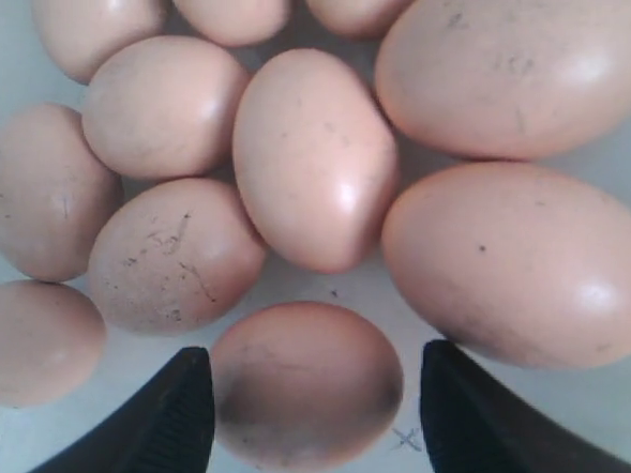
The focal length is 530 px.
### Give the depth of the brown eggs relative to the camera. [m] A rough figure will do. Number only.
0.11

